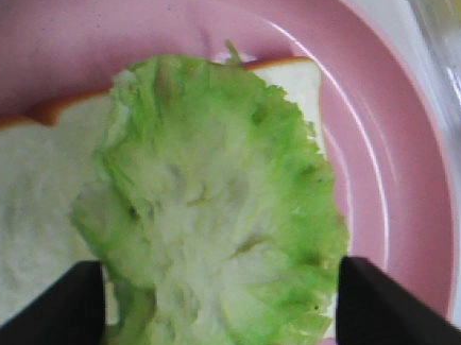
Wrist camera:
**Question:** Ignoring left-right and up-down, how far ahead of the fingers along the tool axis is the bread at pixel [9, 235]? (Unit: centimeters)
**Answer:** 2.5 cm

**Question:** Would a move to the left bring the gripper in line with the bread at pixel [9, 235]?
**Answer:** Yes

